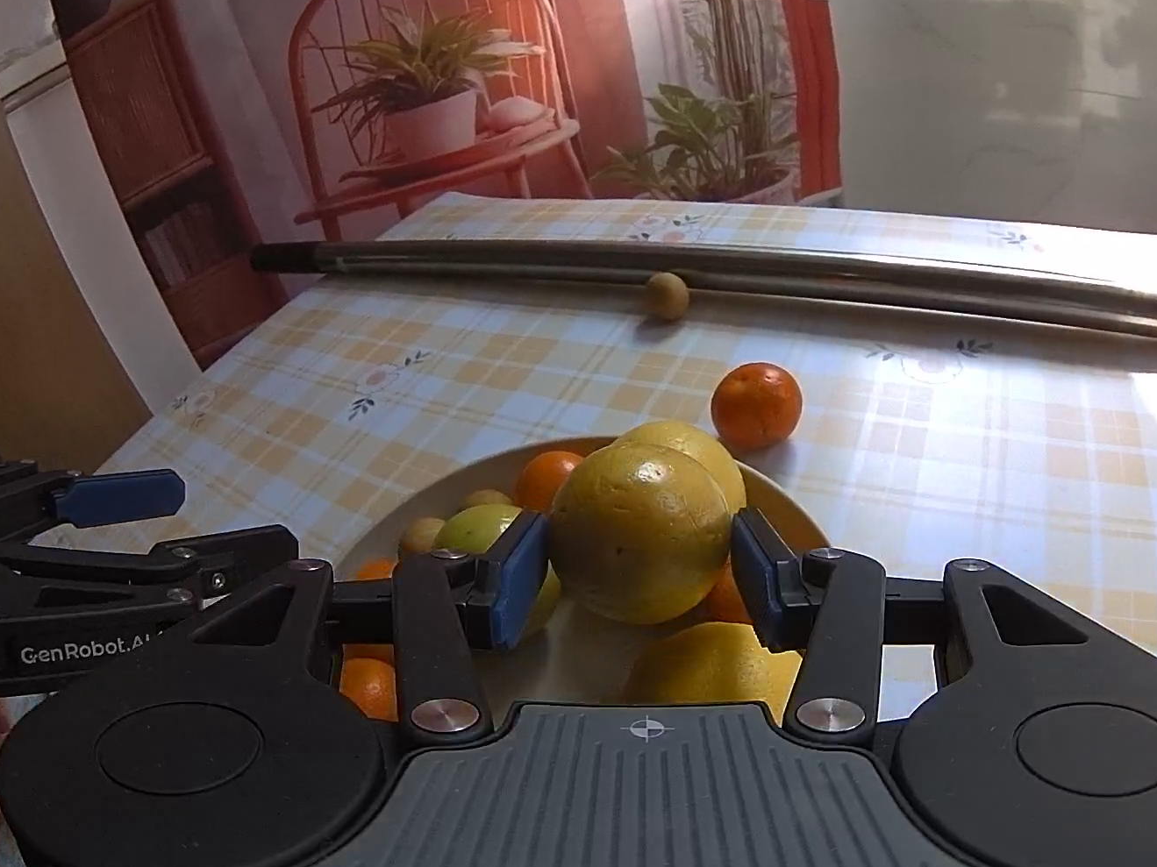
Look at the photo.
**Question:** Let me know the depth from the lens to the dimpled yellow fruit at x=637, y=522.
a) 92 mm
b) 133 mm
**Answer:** b)

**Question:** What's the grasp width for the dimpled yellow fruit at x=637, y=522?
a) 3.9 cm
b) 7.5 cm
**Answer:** a)

